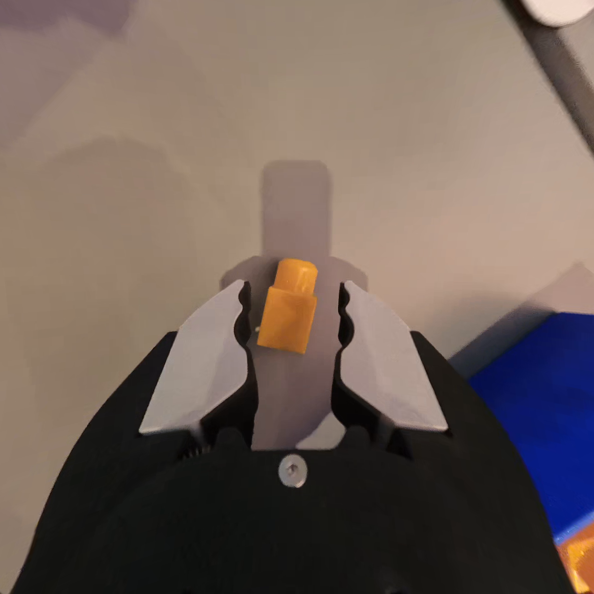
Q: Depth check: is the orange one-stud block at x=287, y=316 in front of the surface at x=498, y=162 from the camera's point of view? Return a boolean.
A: True
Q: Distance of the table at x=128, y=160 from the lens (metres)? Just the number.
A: 0.168
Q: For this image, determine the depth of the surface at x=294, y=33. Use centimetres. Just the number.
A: 16.2
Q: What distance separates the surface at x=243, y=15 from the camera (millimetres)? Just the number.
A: 160
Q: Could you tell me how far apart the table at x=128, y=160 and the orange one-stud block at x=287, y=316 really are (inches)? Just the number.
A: 5.9
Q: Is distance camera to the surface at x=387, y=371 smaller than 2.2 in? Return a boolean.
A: False
